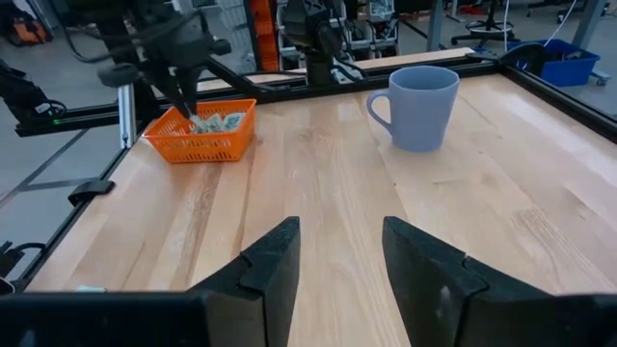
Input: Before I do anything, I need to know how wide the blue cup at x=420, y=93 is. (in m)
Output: about 0.106 m
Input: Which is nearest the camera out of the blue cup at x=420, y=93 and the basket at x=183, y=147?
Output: the blue cup
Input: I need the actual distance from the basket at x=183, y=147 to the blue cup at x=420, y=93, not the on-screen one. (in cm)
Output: about 34.3 cm
